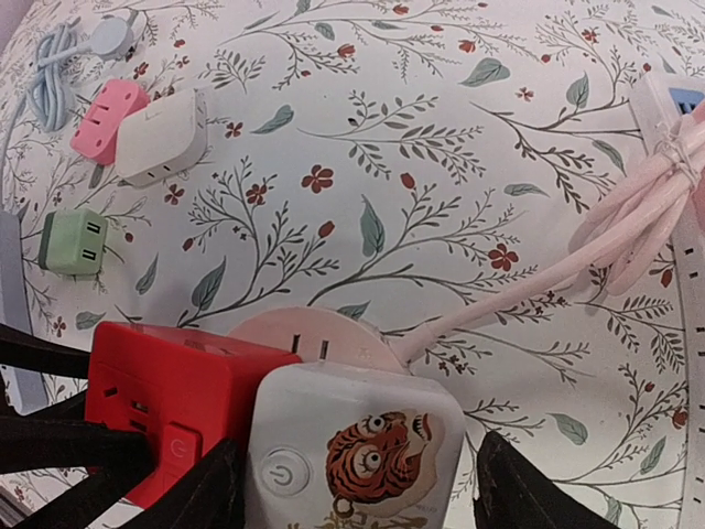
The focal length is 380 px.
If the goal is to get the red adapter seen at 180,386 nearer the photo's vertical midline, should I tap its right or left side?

left

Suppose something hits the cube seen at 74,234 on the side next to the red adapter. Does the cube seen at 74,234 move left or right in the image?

left

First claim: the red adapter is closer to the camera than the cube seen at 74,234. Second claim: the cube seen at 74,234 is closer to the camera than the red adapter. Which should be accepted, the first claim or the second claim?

the first claim

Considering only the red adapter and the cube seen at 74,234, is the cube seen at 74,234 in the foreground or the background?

the background

